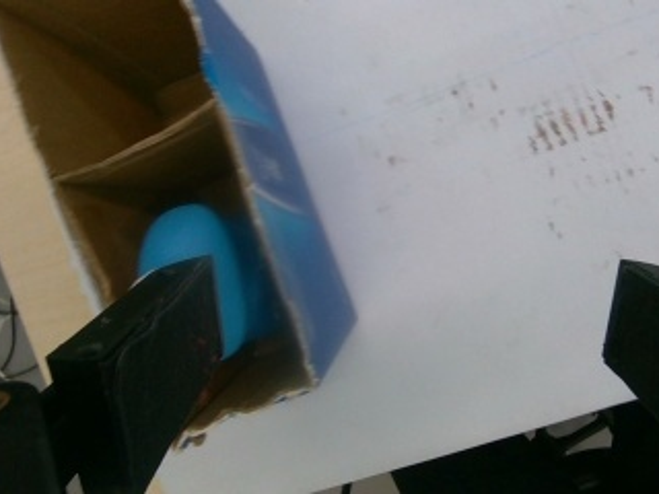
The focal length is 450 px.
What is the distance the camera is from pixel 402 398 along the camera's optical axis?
1.213ft

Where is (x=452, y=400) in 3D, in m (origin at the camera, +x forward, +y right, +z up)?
(0.365, 0.103, -0.128)

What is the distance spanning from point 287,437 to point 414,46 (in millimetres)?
336

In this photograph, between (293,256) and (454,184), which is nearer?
(293,256)

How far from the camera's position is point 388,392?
37.1 centimetres

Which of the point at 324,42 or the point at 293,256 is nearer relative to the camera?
the point at 293,256

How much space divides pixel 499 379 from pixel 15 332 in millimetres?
1235

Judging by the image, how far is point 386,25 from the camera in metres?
0.347

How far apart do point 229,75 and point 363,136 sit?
14.0 centimetres

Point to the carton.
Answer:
(285, 221)

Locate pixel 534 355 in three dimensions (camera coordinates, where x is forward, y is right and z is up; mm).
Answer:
(354, 169, -89)

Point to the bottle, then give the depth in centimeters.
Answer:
[192, 231], 24.8 centimeters

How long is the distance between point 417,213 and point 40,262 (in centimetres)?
34.5

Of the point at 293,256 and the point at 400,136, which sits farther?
the point at 400,136

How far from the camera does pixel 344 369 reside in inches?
14.67

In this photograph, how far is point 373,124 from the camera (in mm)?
354

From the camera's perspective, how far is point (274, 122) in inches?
12.86

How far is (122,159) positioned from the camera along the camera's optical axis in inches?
8.83

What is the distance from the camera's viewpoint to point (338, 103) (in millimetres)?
357
